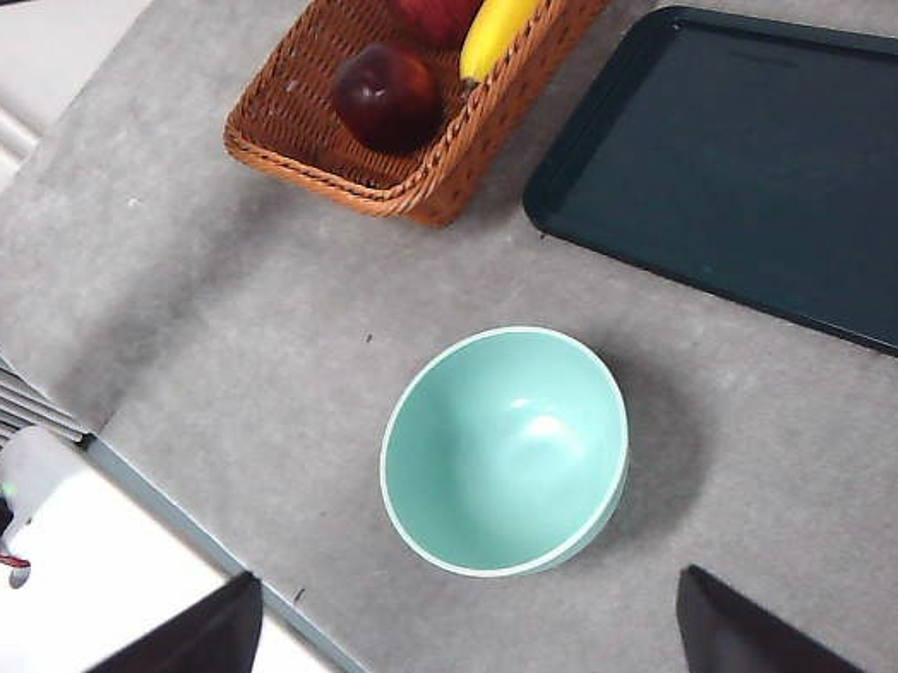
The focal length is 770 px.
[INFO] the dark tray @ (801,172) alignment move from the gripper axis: right 169 millimeters and up 41 millimeters
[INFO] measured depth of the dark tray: 396 millimeters
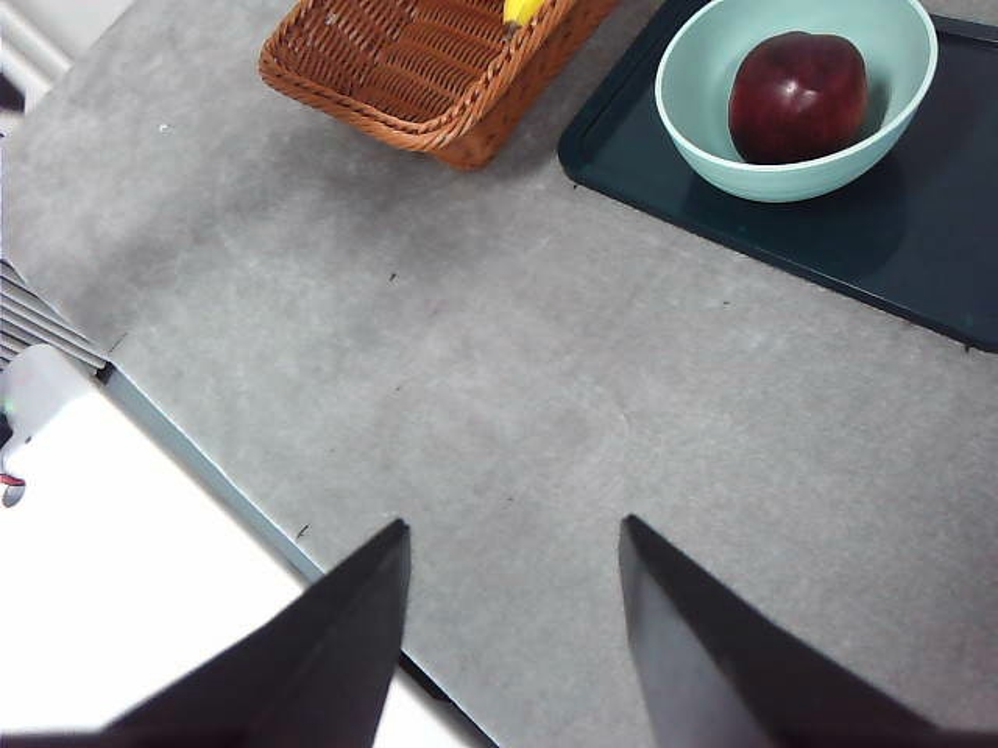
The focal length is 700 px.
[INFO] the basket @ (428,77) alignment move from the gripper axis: left 57 millimeters and up 86 millimeters
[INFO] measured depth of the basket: 482 millimeters
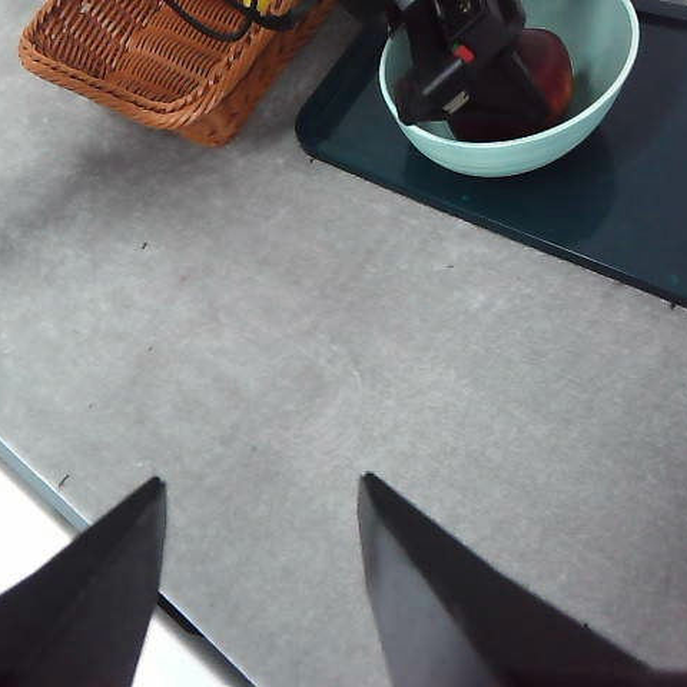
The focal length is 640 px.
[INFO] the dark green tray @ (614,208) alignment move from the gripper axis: right 178 millimeters and up 17 millimeters
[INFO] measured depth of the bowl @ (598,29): 326 millimeters
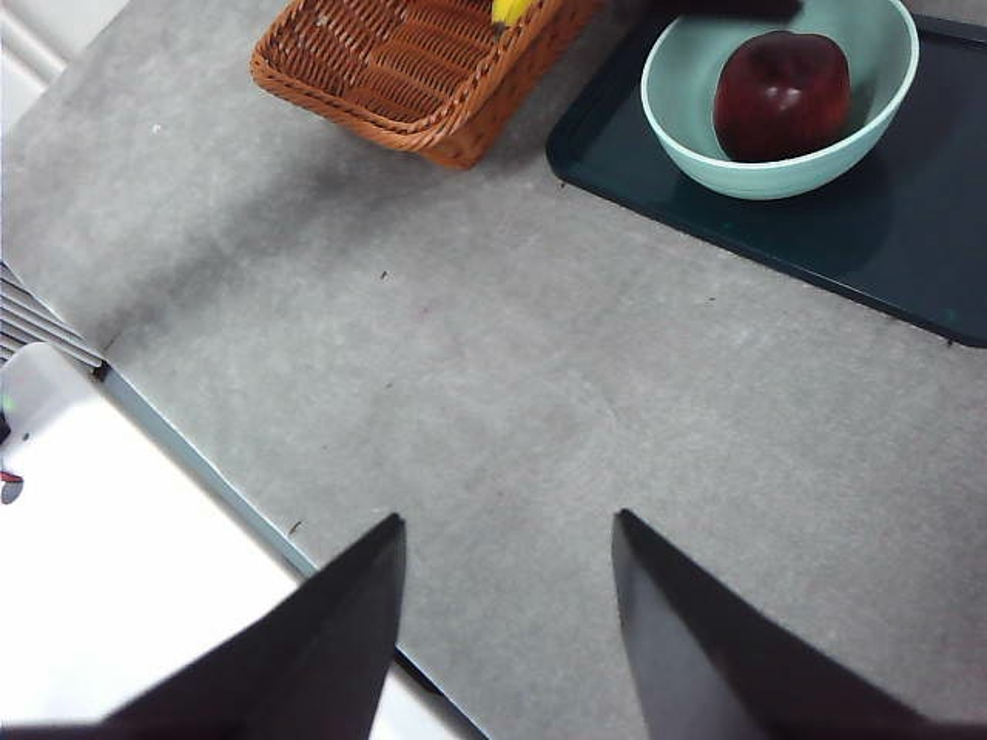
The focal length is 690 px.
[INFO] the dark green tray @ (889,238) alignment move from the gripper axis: right 179 millimeters and up 10 millimeters
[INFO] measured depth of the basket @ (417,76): 485 millimeters
